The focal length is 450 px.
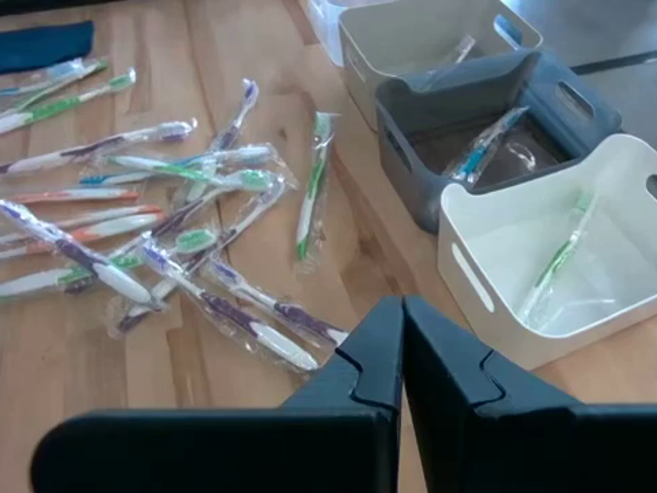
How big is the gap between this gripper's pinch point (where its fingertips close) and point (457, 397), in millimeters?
44

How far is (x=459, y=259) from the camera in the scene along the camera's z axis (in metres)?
0.317

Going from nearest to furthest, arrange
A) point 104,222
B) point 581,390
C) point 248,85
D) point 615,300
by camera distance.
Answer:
point 581,390 → point 615,300 → point 104,222 → point 248,85

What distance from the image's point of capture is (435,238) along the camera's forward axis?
0.399m

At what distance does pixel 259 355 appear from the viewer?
34.0cm

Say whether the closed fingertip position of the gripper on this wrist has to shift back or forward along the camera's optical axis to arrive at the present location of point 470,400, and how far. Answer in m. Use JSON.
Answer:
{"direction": "back", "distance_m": 0.048}

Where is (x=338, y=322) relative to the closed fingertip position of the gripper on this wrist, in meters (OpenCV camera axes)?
(-0.011, 0.043, 0.247)

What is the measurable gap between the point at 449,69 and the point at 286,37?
0.898ft

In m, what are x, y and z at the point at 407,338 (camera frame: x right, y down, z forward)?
(0.016, 0.019, 0.089)

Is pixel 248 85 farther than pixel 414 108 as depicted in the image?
Yes

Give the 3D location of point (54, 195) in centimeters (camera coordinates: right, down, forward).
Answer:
(-26.0, -4.9, 44.4)

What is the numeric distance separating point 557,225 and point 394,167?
160 millimetres

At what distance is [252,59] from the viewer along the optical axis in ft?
1.898

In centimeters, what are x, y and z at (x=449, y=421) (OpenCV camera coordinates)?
(1.9, 2.8, 6.9)

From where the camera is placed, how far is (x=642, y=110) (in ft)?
5.718

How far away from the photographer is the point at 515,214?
383 millimetres

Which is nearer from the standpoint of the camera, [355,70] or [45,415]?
[45,415]

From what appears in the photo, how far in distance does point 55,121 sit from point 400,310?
1.811 feet

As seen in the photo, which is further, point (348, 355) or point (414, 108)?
point (414, 108)

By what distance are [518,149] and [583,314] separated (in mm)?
193

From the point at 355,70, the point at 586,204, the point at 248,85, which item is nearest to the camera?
the point at 586,204

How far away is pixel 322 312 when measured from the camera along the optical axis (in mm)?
361

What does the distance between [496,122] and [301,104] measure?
0.223 metres

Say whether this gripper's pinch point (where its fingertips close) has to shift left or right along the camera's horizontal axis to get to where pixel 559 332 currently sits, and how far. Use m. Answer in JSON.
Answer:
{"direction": "right", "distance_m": 0.162}

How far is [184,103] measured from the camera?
0.528 m

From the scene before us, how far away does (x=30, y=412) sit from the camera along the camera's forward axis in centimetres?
32.8

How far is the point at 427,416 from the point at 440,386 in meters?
0.012
